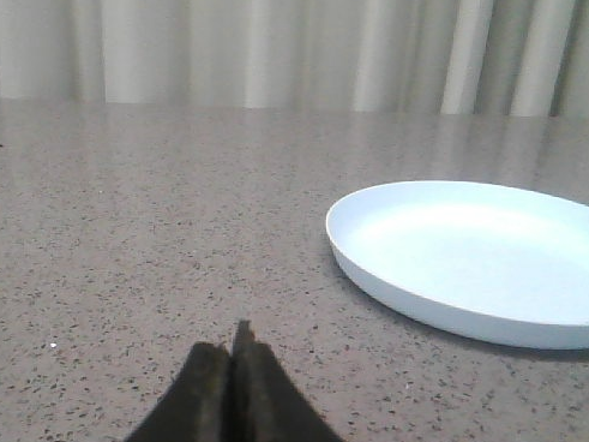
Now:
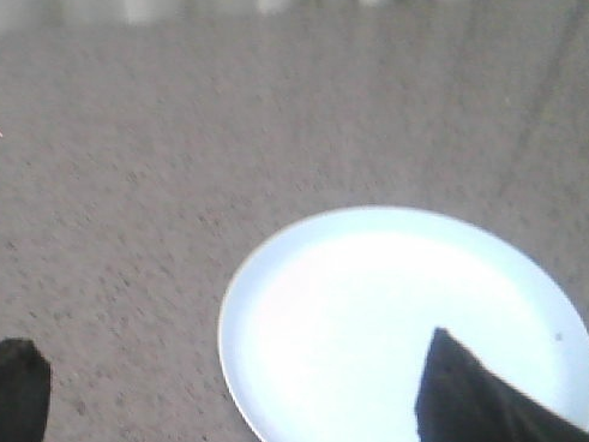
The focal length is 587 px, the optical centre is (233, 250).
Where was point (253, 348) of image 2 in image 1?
[349, 251]
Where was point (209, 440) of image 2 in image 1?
[305, 294]
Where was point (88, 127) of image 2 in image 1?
[208, 144]
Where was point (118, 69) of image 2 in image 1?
[236, 123]
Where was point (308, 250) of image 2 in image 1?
[401, 206]
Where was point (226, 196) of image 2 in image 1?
[325, 183]
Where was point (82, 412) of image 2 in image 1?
[189, 267]
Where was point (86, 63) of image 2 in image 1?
[210, 119]
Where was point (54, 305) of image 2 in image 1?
[170, 216]
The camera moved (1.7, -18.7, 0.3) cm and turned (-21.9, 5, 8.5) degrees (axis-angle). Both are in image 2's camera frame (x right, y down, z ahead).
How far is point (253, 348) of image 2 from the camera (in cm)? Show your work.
In image 1: (349, 251)
Lens distortion: small
Without the rotation = (349, 251) rotated by (21.9, -5, -8.5) degrees = (285, 2)
Parallax in y = 2 - 348 = -346 px
Pixels from centre = 2 - 250 = -248 px
Depth = (focal length · move down - pixels from centre · move ahead) / parallax = (587 · (-18.7) - (-248) · 0.3) / (-346) = (-10976.9 - (-74.4)) / (-346) = -10902.5 / (-346) = 31.5 cm
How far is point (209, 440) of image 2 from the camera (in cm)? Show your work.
In image 1: (305, 294)
Lens distortion: small
Without the rotation = (305, 294) rotated by (21.9, -5, -8.5) degrees = (244, 57)
Parallax in y = 57 - 440 = -383 px
Pixels from centre = 57 - 250 = -193 px
Depth = (focal length · move down - pixels from centre · move ahead) / parallax = (587 · (-18.7) - (-193) · 0.3) / (-383) = (-10976.9 - (-57.9)) / (-383) = -10919 / (-383) = 28.5 cm
